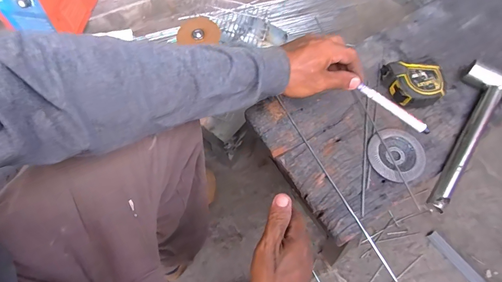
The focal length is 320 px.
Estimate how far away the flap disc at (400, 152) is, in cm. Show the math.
Opposite edges: (367, 155), (425, 155)
Actual size across the line of sight: about 8.8 cm
Apparent size = 425 - 367 = 58 px
Depth = focal length * actual size / apparent size = 320 * 8.8 / 58 = 48.6 cm
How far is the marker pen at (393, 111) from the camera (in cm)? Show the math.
Opposite edges: (359, 85), (429, 133)
Actual size across the line of sight: about 11.1 cm
Apparent size = sqrt((429 - 359)^2 + (133 - 85)^2) = 85 px
Depth = focal length * actual size / apparent size = 320 * 11.1 / 85 = 41.8 cm
